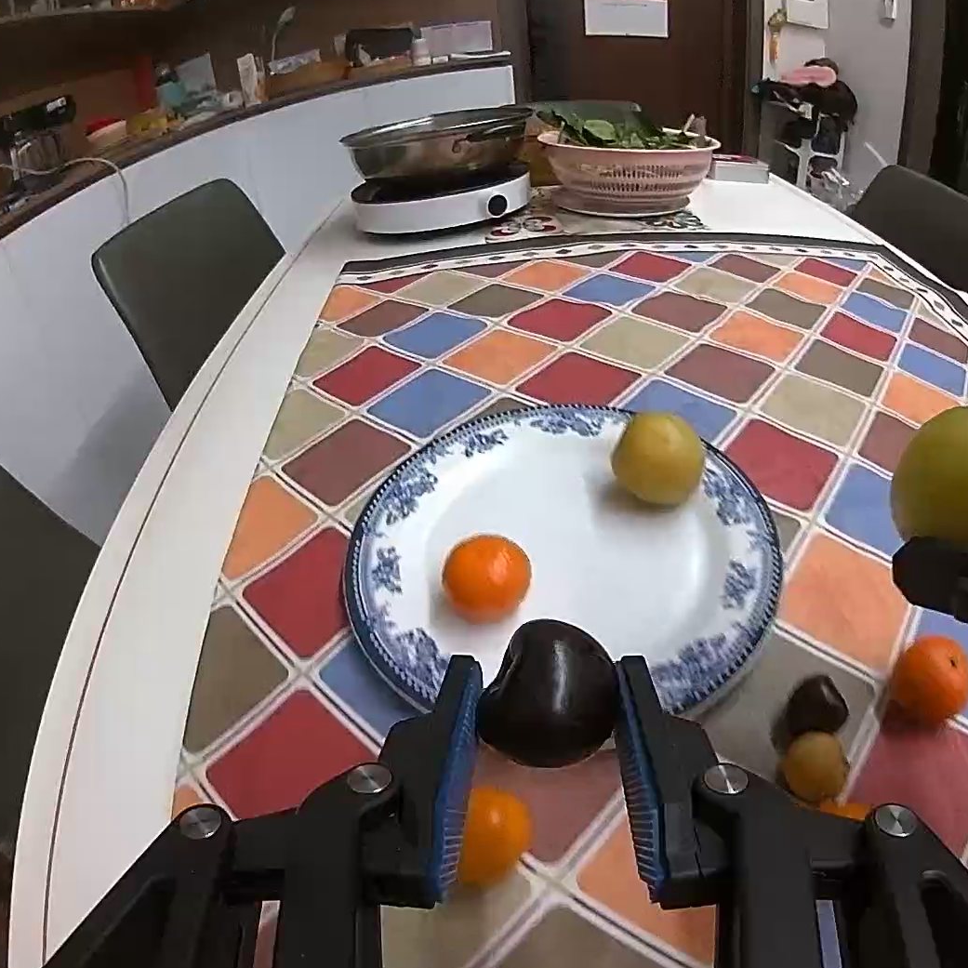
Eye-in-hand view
1. What width must the gripper clear to close on the yellow-green fruit @ (x=656, y=459)? (in m) Leave out the unit.
0.048
2. How far away does the dark plum @ (x=548, y=695) sit from the point where this was shot? (in m) Leave out the unit.
0.104
3. what is distance of the plate @ (x=748, y=587) to the camera
(in m) Leave out the unit.
0.257
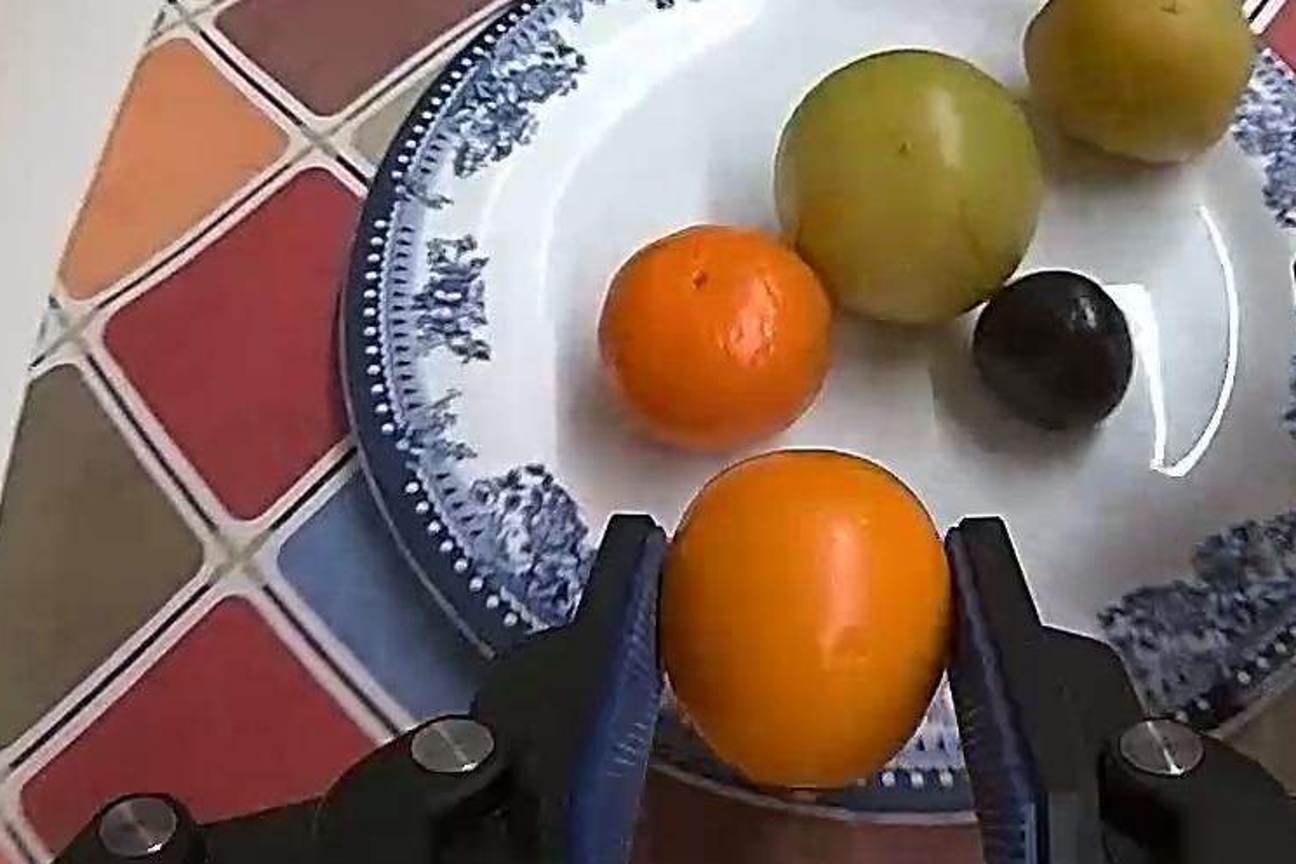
4. What width must the gripper clear to close on the small dark plum @ (x=1051, y=346)? (in m) Leave out the unit.
0.030
5. How far away does the small dark plum @ (x=1051, y=346) sit from the point where this was shot? (in m) Leave out the unit.
0.181
6. what is distance of the mandarin @ (x=715, y=332) to the camera
(in m) Leave out the unit.
0.171
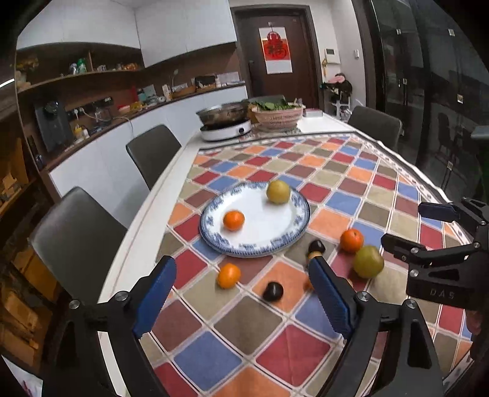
7. What width must the gripper clear to close on the yellow-green pear @ (x=277, y=191)? (in m) Leave out the unit.
0.050
8. How far away does the yellow-green pear @ (x=277, y=191) sit from the point where this was shot? (in m) Leave out the unit.
0.364
9. what is distance of the pot @ (x=226, y=122) to the camera
(in m) Leave out the unit.
0.776
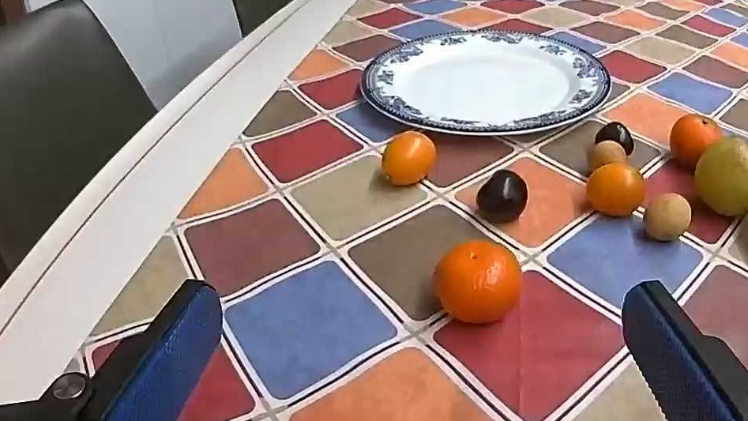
10. What width must the gripper clear to close on the dark plum @ (x=501, y=195)? (in m) Leave out the unit.
0.028
11. How far away does the tan fruit @ (x=607, y=154) sit from the point where this was shot? (in m) Leave out the unit.
0.288
12. what is distance of the dark plum @ (x=501, y=195) to the camera
(in m) Leave out the unit.
0.265
